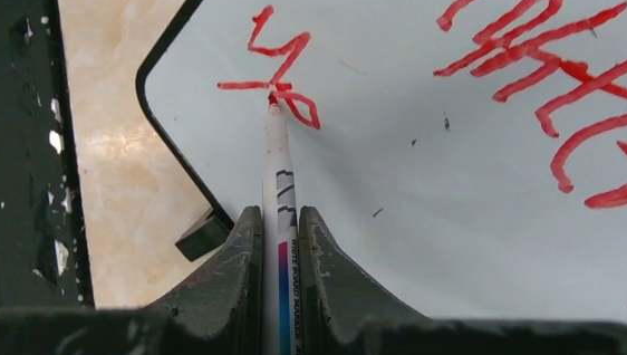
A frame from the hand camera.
the spot at [295, 94] depth	176 mm
the spot at [532, 294] depth (from camera)	164 mm
distance camera to the spot at [413, 243]	182 mm
Euclidean distance the spot at [277, 11] to the spot at [373, 223]	86 mm
